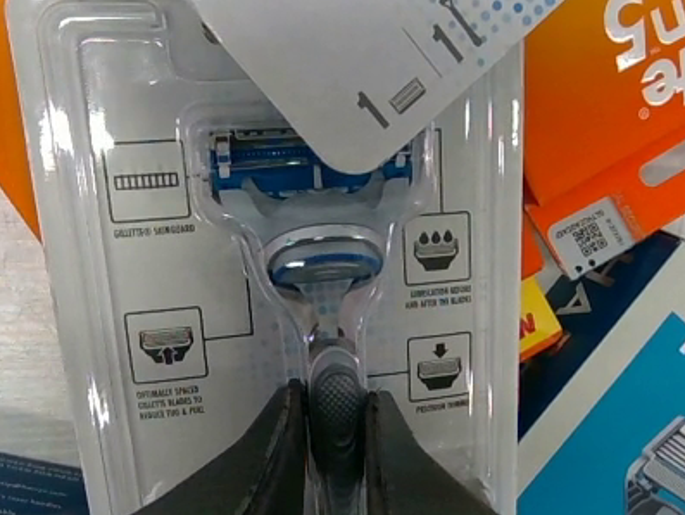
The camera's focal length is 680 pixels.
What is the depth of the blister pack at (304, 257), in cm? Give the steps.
True span ~ 10.1 cm
Edges: (47, 257), (518, 257)
Apparent span = 518 - 47 = 471 px
Distance from the camera = focal length * true span / apparent span = 680 * 10.1 / 471 = 14.6 cm
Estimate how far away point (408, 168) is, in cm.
14.3
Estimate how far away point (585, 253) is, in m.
0.175
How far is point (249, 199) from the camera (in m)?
0.134
